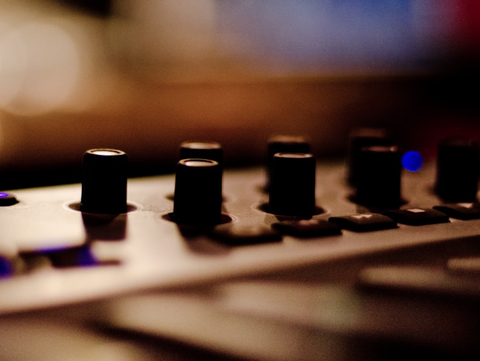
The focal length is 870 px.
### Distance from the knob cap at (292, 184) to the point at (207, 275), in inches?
2.2 in

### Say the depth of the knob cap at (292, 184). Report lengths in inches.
8.8 in

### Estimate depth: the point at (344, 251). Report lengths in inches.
7.5 in

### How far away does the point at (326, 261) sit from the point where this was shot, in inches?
7.4 in

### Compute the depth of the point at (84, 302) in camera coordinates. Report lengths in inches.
6.5 in

